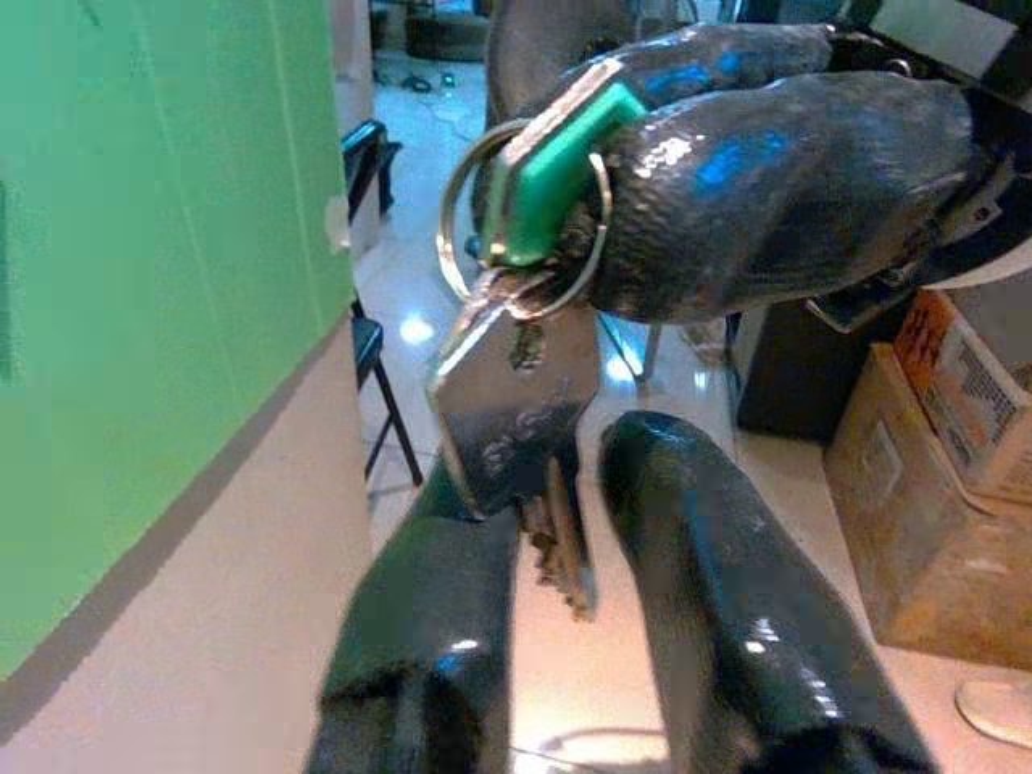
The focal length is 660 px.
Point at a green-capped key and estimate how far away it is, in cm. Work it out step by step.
Position in the image: (542, 170)
Endpoints: (483, 262), (620, 63)
Apparent size = √((620 - 483)² + (262 - 63)²) = 242 px
Actual size ≈ 2.5 cm
Depth = focal length × actual size / apparent size = 660 × 2.5 / 242 = 6.8 cm
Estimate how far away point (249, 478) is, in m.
0.496
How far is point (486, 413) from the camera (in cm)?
7.1
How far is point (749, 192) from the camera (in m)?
0.069
